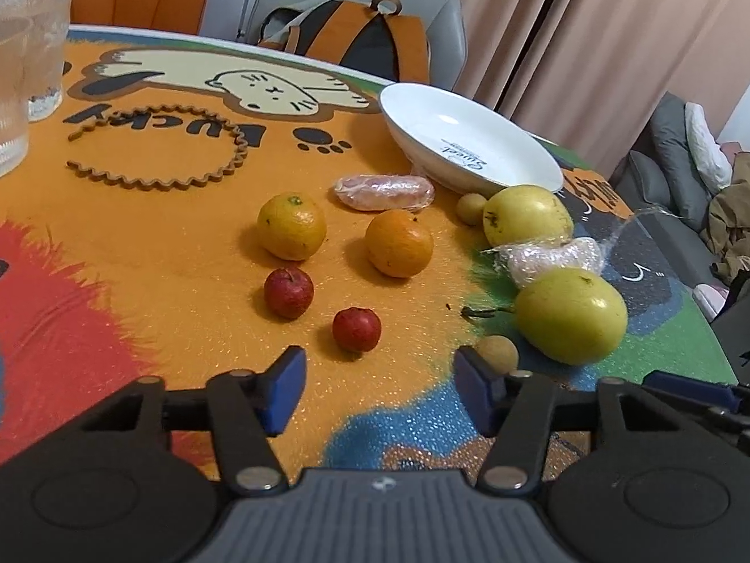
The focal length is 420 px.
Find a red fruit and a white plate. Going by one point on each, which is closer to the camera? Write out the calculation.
Red fruit: at (287, 289), depth ≈ 20.6 cm
White plate: at (470, 148), depth ≈ 45.2 cm
Comparison: 20.6 < 45.2
Closer to the camera: red fruit
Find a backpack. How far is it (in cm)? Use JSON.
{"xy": [353, 36], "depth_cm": 74.3}
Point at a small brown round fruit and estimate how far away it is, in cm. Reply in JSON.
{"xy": [498, 351], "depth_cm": 21.9}
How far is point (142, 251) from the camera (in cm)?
21.0
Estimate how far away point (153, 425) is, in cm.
7.2
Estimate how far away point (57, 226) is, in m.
0.196
